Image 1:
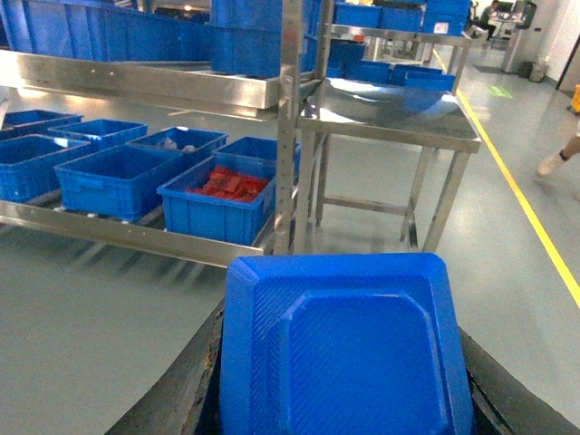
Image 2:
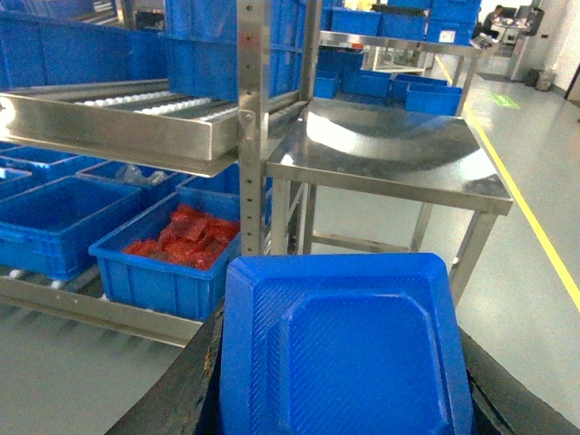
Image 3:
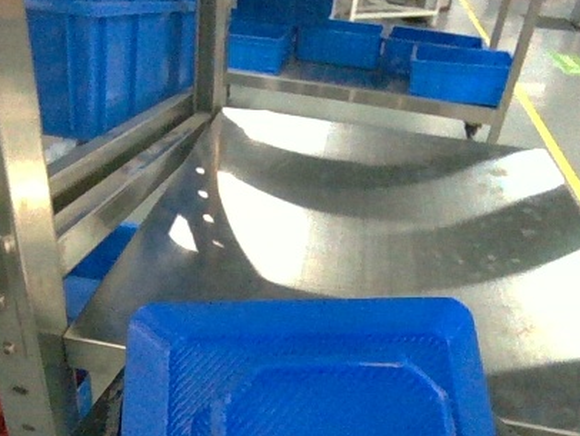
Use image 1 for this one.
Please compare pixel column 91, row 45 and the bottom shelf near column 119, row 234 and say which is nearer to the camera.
pixel column 91, row 45
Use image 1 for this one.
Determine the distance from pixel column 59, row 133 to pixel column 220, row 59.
My estimate is 98 cm.
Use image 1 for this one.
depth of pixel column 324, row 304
Roughly 7 cm.
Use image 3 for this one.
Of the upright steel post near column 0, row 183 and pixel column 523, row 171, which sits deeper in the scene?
Pixel column 523, row 171, it's more distant.
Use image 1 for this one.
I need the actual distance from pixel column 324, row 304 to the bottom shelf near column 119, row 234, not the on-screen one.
They're about 143 cm apart.
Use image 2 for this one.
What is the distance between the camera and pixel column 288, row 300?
Looks like 7 cm.
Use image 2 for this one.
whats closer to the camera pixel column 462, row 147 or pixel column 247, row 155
Should be pixel column 247, row 155.
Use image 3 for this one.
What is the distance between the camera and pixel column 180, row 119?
97 cm, roughly.
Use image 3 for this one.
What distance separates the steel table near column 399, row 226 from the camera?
It's about 72 cm away.
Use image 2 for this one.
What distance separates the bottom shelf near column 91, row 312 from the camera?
103 cm from the camera.
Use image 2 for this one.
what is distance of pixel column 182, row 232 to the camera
Estimated at 125 cm.
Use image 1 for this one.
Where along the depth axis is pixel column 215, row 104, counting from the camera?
Roughly 100 cm from the viewpoint.
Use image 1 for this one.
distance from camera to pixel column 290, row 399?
It's roughly 6 cm from the lens.
